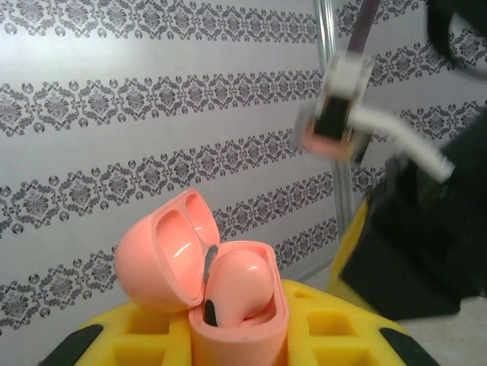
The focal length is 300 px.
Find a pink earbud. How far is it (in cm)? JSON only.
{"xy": [239, 291], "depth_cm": 6.1}
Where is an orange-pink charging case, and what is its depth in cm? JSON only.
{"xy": [160, 255], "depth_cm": 5.5}
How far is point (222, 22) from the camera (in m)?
0.602
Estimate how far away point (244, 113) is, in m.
0.647
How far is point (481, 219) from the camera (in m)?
0.130
